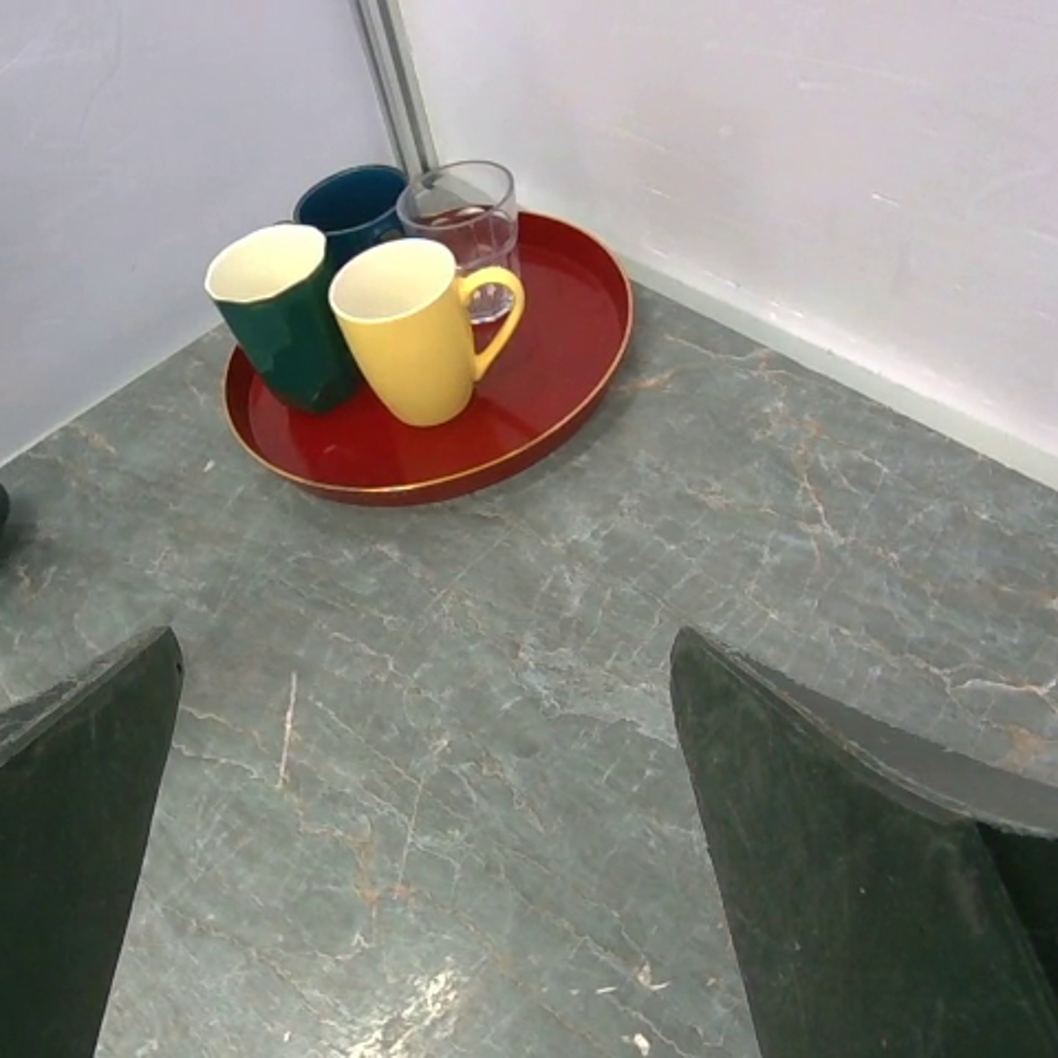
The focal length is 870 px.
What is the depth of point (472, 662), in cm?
47.2
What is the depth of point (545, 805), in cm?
41.4
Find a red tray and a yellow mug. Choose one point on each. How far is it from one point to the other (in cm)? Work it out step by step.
Red tray: pixel (349, 452), depth ≈ 59.2 cm
Yellow mug: pixel (400, 298), depth ≈ 52.6 cm
Gap across the image ≈ 9.6 cm
Depth gap = 59.2 − 52.6 = 6.6 cm
Straight-line distance = √(gap across the image² + depth gap²) = √(9.6² + 6.6²) = 11.6 cm
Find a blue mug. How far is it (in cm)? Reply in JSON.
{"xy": [349, 203], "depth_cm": 66.0}
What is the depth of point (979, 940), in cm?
6.7
